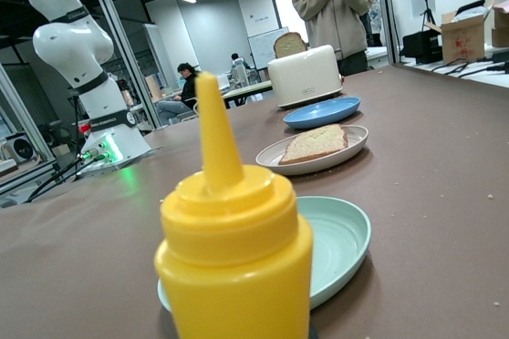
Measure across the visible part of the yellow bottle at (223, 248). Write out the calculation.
Actual span ≈ 3.7 cm
Opposite edges: (159, 246), (311, 253)
Apparent span = √((311 − 159)² + (253 − 246)²) = 152 px
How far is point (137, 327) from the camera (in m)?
0.30
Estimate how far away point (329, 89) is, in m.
1.19
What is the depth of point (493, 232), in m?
0.30
